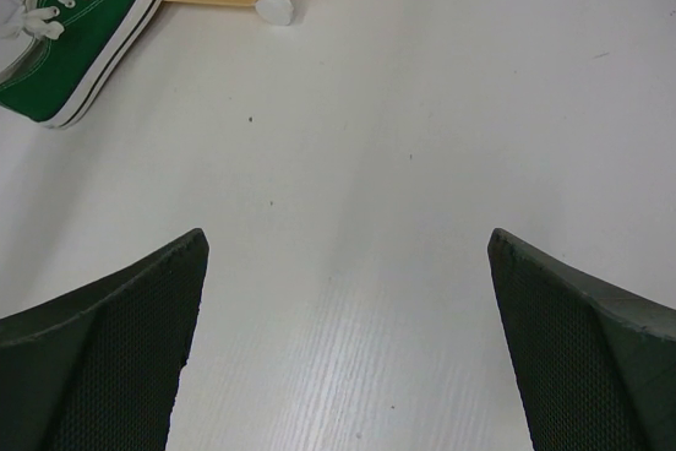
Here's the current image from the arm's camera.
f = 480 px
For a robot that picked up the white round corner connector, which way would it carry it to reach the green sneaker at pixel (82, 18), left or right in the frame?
Left.
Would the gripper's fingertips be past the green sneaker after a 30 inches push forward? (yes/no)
Yes.
